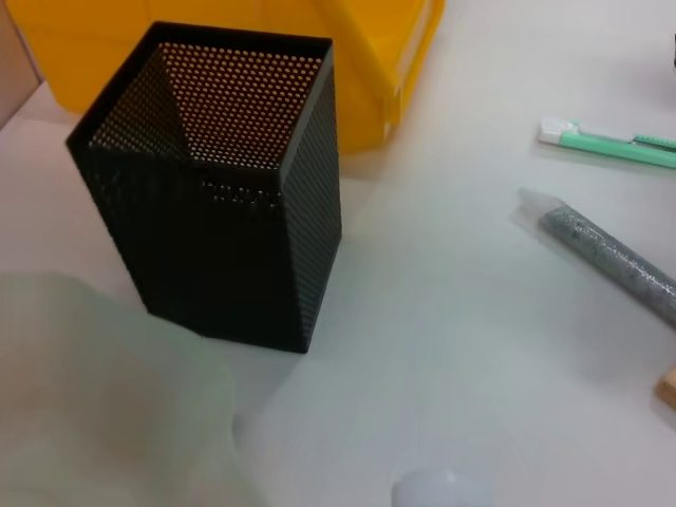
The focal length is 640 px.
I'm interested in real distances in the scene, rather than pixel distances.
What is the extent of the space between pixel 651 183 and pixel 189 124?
23.0 centimetres

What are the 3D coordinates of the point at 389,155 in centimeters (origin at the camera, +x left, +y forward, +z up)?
(-3.2, 35.4, 5.5)

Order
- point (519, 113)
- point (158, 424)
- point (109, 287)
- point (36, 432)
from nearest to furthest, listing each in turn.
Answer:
1. point (158, 424)
2. point (36, 432)
3. point (109, 287)
4. point (519, 113)

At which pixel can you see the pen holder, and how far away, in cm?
[227, 190], 20.3 cm

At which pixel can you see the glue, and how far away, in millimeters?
[614, 260], 287 millimeters

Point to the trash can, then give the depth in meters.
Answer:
[233,36], 0.241 meters

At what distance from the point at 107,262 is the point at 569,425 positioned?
0.221 meters

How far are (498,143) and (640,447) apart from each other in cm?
17.6

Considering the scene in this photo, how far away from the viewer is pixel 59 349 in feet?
0.783

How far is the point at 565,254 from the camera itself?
0.996 ft

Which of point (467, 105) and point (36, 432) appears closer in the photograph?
point (36, 432)

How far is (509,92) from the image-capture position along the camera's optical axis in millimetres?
383

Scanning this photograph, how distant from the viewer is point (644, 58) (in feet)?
1.301

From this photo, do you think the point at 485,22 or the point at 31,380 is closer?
the point at 31,380

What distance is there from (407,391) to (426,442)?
0.074ft

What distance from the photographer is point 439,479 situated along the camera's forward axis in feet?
0.784

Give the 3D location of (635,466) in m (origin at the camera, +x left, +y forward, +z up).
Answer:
(-0.112, 0.239, -0.077)

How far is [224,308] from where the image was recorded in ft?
0.855

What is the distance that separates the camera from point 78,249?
1.056 ft

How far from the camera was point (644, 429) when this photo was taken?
0.248 meters
